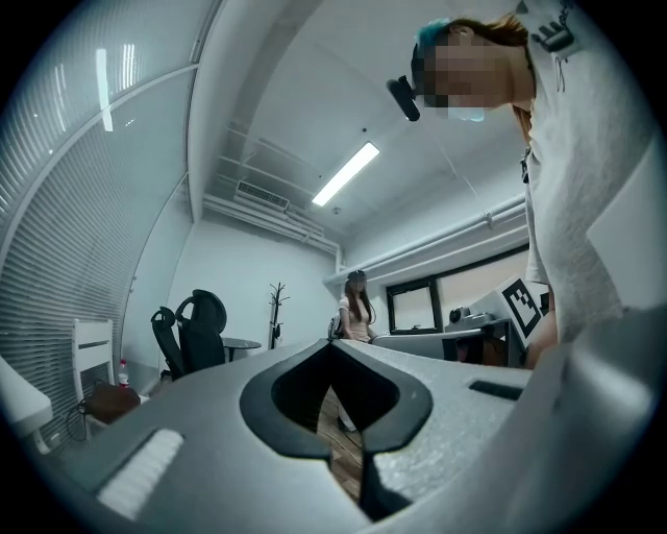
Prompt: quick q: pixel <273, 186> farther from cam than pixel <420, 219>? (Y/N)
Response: Y

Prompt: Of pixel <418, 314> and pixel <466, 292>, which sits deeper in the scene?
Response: Pixel <418, 314>

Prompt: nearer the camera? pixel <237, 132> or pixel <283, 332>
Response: Pixel <237, 132>

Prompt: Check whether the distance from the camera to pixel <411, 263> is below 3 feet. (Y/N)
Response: N

